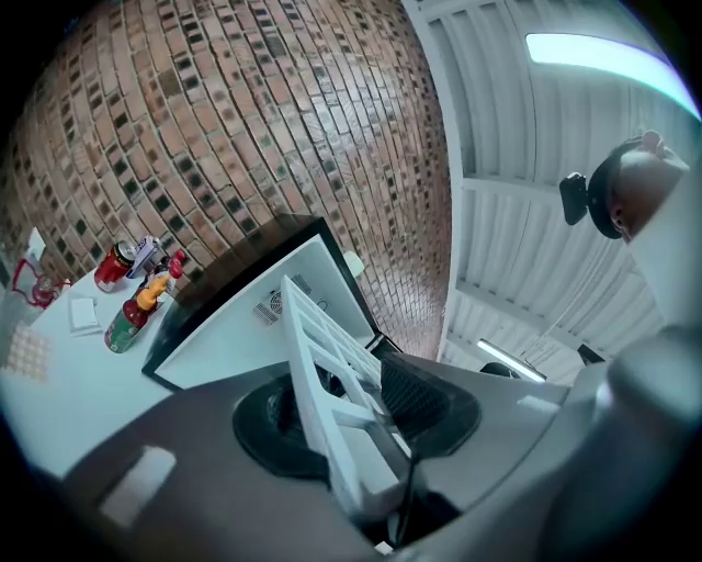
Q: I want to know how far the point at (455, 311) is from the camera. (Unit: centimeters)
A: 280.2
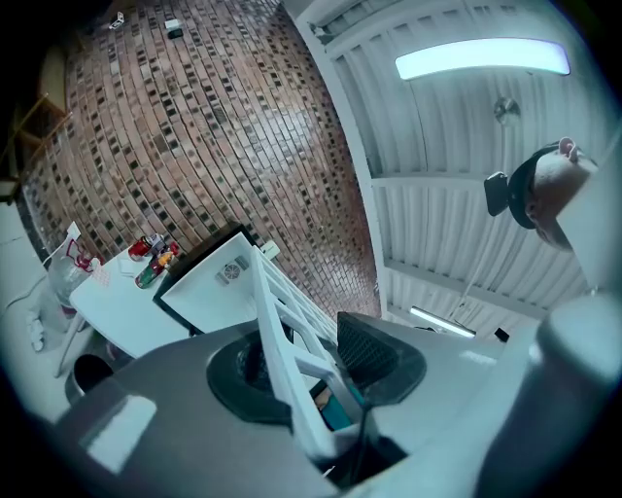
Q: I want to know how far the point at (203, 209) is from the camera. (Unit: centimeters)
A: 68.9
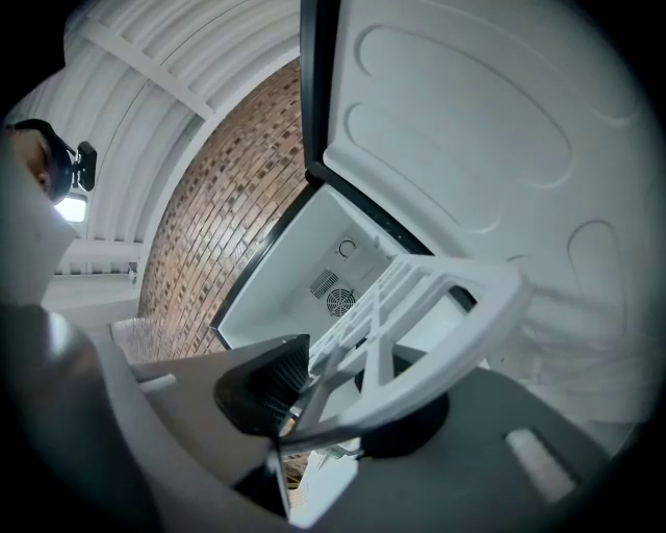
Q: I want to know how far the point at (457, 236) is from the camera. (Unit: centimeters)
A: 11.1
